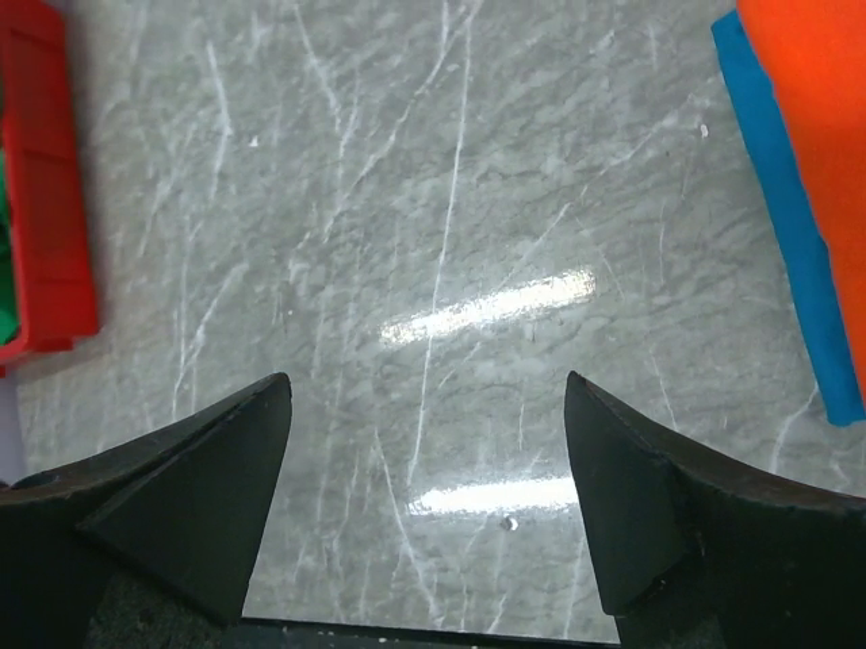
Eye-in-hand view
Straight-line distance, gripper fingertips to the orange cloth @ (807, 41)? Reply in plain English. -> The distance separating the orange cloth from the fingertips is 0.243 m.
